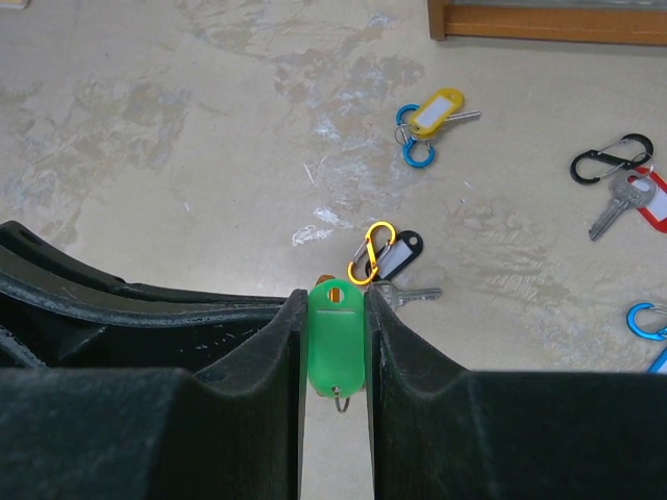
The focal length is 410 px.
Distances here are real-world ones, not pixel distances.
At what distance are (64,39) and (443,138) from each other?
41.7 cm

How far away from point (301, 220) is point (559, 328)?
20.0cm

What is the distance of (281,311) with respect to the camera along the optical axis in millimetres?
120

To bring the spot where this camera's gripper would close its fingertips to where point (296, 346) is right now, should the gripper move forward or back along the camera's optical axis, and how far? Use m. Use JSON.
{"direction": "back", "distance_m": 0.048}

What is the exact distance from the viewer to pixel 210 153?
360 mm

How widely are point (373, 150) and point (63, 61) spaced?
0.357m

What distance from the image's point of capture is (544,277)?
0.903 ft

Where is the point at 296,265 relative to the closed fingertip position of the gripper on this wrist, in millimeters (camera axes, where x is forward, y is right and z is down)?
(173, -33, -8)

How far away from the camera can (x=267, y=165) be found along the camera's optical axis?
0.343 meters

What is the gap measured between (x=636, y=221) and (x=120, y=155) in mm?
427

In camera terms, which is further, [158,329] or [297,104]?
[297,104]

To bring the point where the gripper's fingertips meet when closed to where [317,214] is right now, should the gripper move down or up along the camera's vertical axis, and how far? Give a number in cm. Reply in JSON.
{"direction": "up", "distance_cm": 4.9}

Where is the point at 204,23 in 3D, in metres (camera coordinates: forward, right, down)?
(0.383, -0.129, -0.220)

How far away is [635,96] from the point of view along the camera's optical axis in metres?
0.276

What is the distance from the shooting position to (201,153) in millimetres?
362

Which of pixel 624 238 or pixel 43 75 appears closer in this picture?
pixel 624 238

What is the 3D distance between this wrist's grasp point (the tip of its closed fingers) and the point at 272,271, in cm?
18.6

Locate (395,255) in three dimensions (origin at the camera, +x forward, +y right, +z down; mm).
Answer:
(302, 40, 0)

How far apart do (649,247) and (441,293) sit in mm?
136

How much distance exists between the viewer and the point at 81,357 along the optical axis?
11.9cm

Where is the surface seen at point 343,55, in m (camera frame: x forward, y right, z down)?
(0.339, 0.002, -0.167)

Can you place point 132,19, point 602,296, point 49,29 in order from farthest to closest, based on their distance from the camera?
point 49,29, point 132,19, point 602,296

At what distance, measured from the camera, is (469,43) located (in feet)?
1.025

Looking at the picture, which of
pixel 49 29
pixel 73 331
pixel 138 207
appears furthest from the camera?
pixel 49 29

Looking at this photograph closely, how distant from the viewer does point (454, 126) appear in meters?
0.306

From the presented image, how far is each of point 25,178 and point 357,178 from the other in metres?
0.350

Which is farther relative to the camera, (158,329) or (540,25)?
(540,25)
